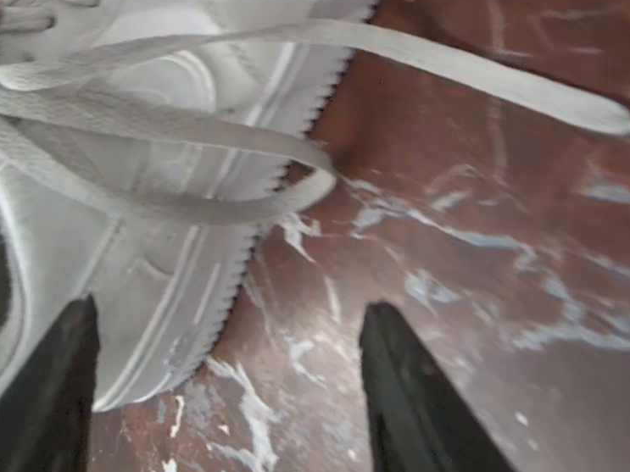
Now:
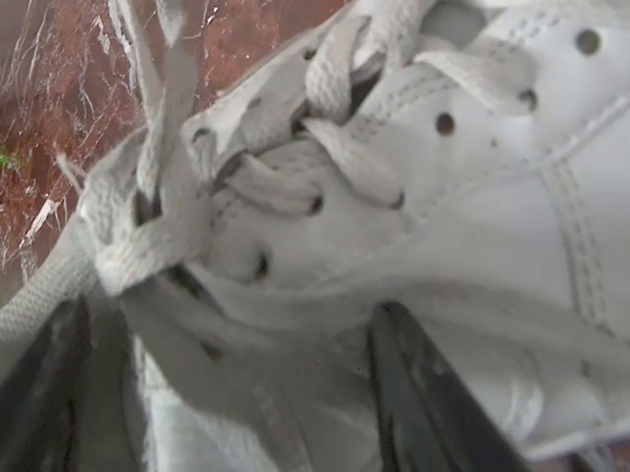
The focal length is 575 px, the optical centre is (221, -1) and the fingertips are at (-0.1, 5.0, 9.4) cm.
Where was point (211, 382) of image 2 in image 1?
[17, 139]
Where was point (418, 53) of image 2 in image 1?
out of view
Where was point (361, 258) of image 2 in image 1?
[86, 39]
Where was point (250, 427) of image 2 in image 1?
[47, 154]
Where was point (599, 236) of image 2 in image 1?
out of view
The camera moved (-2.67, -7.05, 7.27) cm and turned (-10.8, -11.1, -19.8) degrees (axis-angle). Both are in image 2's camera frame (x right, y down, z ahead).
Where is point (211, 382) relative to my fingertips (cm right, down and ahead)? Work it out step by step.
Same point in image 1: (17, 139)
Lens distortion: small
Without the rotation = (17, 139) rotated by (10.8, 11.1, 19.8) degrees = (122, -28)
Shift in y = -28 - 382 = -410 px
Pixels from centre = -28 - (-1) = -27 px
Depth = (focal length * move down - pixels from centre * move ahead) / shift = (575 * (-7.05) - (-27) * 7.27) / (-410) = (-4053.75 - (-196.29)) / (-410) = -3857.46 / (-410) = 9.4 cm
Right of the camera ~ -0.2 cm
Down from the camera ~ 5.9 cm
Offset = (right, down, depth) - fingertips = (-0.2, 5.9, 9.4) - (-0.1, 5.0, 9.4) = (-0.1, 0.9, 0.0) cm
Is that point where the fingertips would close? yes
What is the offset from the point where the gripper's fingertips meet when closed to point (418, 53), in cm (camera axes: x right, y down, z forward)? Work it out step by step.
Same point in image 1: out of view, so can't triangulate
Depth by eye ~ 10.0 cm
Right of the camera = (x - centre x) * depth / focal length = (418 - 221) * 10.0 / 575 = 3.4 cm
Down from the camera = (y - centre y) * depth / focal length = (53 - (-1)) * 10.0 / 575 = 0.9 cm
Offset = (right, down, depth) - fingertips = (3.4, 0.9, 10.0) - (-0.1, 5.0, 9.4) = (3.5, -4.1, 0.6) cm
Is that point where the fingertips would close? no
